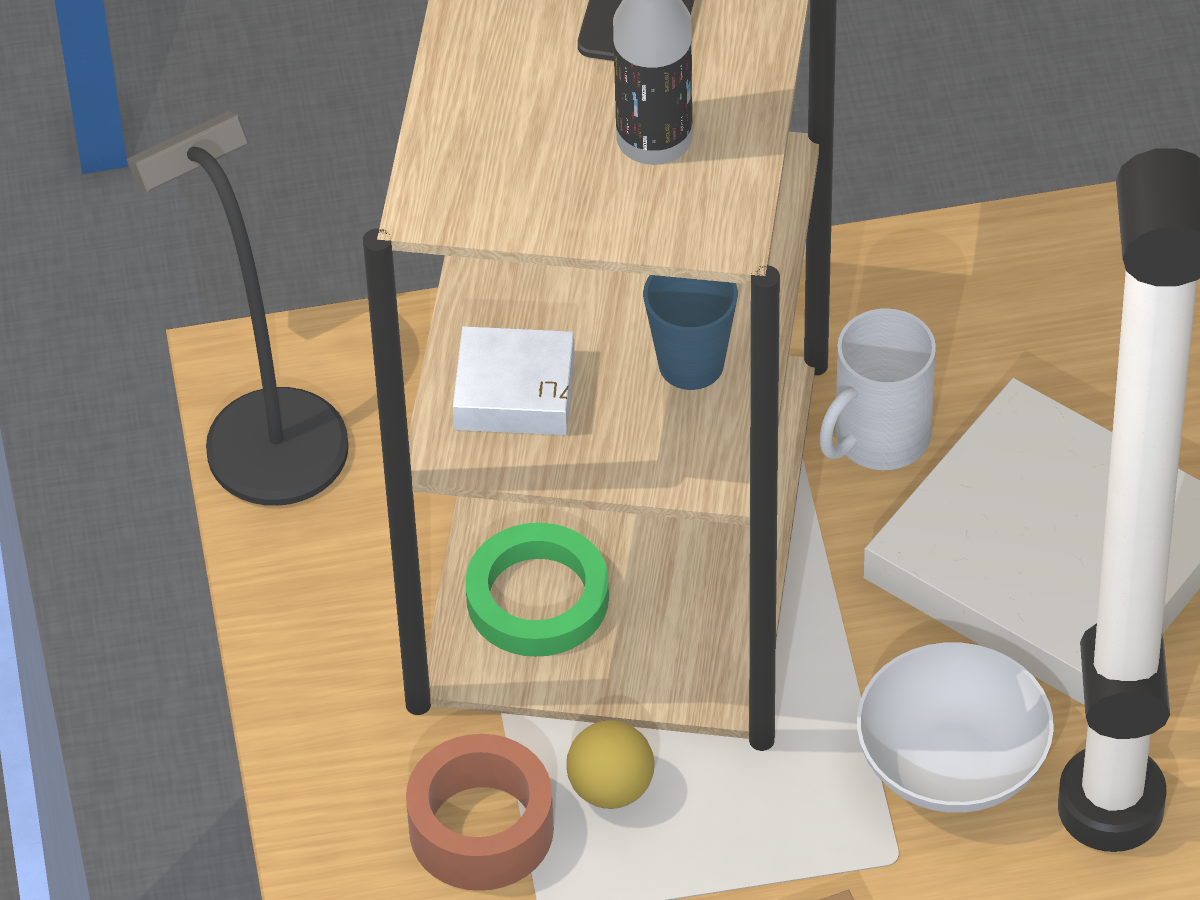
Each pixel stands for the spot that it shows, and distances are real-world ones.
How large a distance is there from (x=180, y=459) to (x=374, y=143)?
0.468 m

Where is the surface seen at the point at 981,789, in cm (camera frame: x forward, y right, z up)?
(383.3, 29.0, -25.8)

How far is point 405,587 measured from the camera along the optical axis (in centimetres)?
375.7

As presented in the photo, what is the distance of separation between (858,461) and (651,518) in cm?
17.6

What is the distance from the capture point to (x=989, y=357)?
4093 millimetres

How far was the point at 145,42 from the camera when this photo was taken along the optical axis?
18.328 feet

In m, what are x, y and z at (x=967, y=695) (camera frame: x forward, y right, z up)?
(3.876, 0.282, -0.188)

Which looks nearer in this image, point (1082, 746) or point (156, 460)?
point (1082, 746)

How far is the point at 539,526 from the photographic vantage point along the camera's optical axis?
395.5 centimetres

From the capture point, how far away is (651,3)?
3.372 metres

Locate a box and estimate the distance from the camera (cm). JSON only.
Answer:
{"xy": [1022, 536], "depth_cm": 393.2}

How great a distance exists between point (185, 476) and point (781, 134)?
1.827 meters

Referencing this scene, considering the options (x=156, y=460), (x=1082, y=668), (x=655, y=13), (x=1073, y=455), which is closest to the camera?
(x=655, y=13)

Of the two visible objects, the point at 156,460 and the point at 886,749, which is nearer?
the point at 886,749

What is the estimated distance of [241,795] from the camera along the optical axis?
4.982 metres

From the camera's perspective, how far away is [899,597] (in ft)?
12.951

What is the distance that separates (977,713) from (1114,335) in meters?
0.396

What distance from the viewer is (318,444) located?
4.031m
